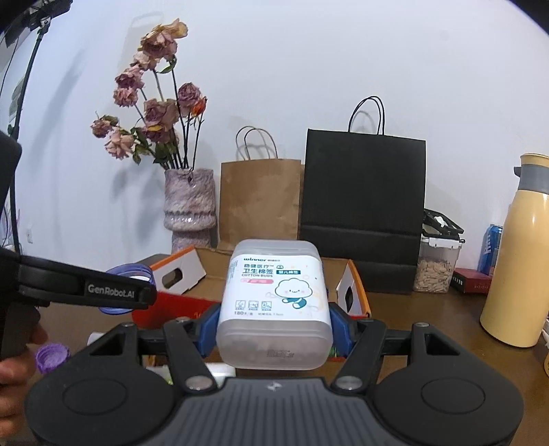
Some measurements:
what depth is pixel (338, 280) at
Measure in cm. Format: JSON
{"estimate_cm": 49.8}
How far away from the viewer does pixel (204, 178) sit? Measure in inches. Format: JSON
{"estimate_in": 22.4}
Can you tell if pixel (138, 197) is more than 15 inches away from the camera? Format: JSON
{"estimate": true}
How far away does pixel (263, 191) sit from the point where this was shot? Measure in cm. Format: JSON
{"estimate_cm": 57.4}
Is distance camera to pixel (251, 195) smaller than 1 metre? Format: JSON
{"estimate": true}
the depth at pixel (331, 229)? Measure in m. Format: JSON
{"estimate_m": 0.510}
